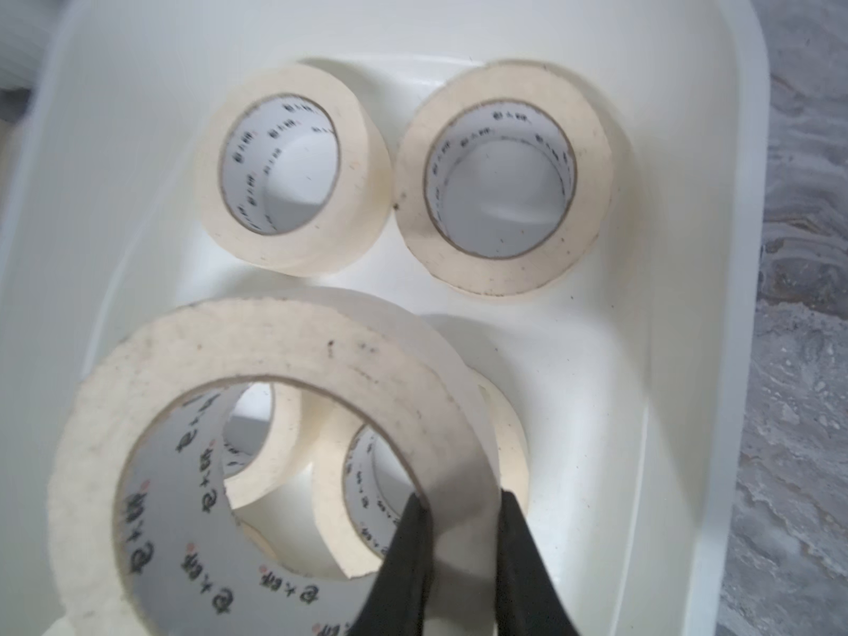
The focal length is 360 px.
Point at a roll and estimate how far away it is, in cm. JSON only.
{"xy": [292, 157], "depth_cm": 25.1}
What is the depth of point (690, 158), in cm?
15.4
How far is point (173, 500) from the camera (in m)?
0.098
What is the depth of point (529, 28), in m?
0.194
